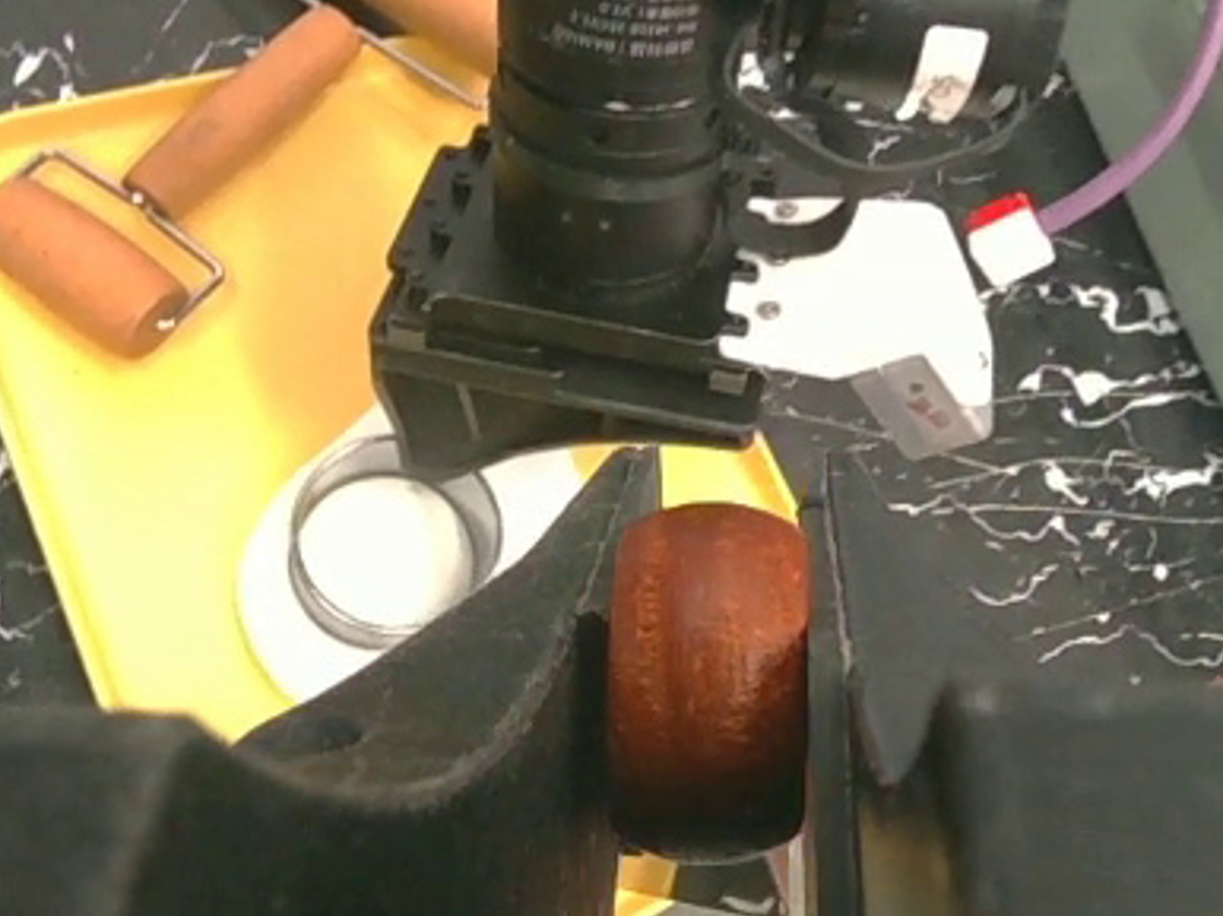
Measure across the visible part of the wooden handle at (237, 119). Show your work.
Real span: about 8.9 cm
Edges: (146, 197), (352, 24)
Span in the image = sqrt((352 - 146)^2 + (197 - 24)^2) = 269 px
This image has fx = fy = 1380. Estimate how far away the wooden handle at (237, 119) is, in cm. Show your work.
Distance = focal length * real span / span in the image = 1380 * 8.9 / 269 = 45.7 cm
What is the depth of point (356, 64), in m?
0.49
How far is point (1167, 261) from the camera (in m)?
0.60
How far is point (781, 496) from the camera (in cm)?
49.2
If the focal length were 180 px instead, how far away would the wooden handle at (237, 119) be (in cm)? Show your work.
Distance = focal length * real span / span in the image = 180 * 8.9 / 269 = 6.0 cm
